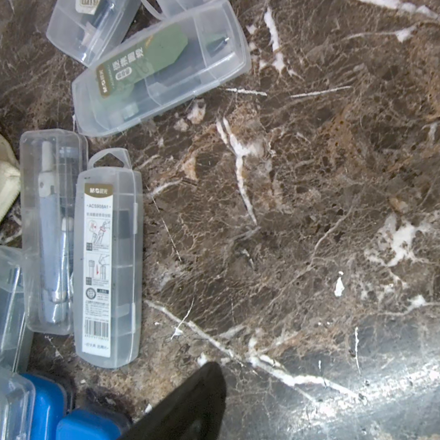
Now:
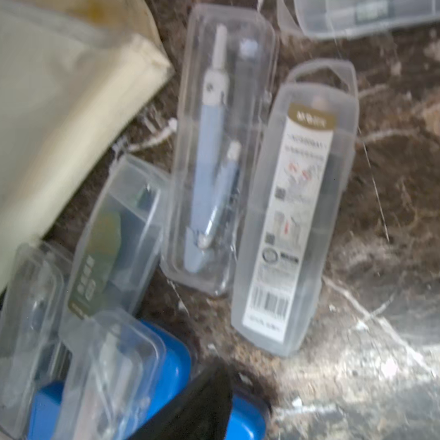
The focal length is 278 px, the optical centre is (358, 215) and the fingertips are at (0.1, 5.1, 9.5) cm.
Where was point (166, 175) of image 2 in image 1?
[25, 254]
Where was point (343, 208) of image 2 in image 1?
[148, 246]
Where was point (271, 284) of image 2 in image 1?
[95, 314]
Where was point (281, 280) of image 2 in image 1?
[101, 309]
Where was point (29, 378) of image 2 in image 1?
out of view
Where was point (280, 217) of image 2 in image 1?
[92, 263]
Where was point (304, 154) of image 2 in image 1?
[98, 215]
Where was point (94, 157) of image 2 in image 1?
out of view
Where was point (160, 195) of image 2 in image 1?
[20, 269]
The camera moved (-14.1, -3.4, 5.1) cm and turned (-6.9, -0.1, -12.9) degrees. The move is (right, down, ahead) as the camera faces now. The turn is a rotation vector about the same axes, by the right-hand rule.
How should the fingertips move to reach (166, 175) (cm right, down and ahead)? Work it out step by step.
In image 1: (25, 254)
Lens distortion: small
Without the rotation = (25, 254) rotated by (6.9, 0.1, 12.9) degrees = (27, 145)
Parallax in x = 27 - 166 = -139 px
Pixels from centre = 27 - 358 = -331 px
Depth = (focal length * move right - pixels from centre * move ahead) / parallax = (278 * (-14.1) - (-331) * 5.1) / (-139) = (-3919.8 - (-1688.1)) / (-139) = -2231.7 / (-139) = 16.1 cm
Right of the camera: about -11.2 cm
Down from the camera: about -2.1 cm
From the fingertips = (right, down, depth) - fingertips = (-11.2, -2.1, 16.1) - (0.1, 5.1, 9.5) = (-11.3, -7.2, 6.6) cm
Is that point where the fingertips would close? no
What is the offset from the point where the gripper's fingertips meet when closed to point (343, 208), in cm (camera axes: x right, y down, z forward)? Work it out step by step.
In image 1: (148, 246)
Lens distortion: small
Without the rotation = (148, 246) rotated by (6.9, 0.1, 12.9) degrees = (150, 165)
Parallax in x = 150 - 343 = -193 px
Pixels from centre = 150 - 358 = -208 px
Depth = (focal length * move right - pixels from centre * move ahead) / parallax = (278 * (-14.1) - (-208) * 5.1) / (-193) = (-3919.8 - (-1060.8)) / (-193) = -2859 / (-193) = 14.8 cm
Right of the camera = (x - centre x) * depth / focal length = (343 - 358) * 14.8 / 278 = -0.8 cm
Down from the camera = (y - centre y) * depth / focal length = (208 - 215) * 14.8 / 278 = -0.4 cm
From the fingertips = (right, down, depth) - fingertips = (-0.8, -0.4, 14.8) - (0.1, 5.1, 9.5) = (-0.9, -5.5, 5.3) cm
Is that point where the fingertips would close? no
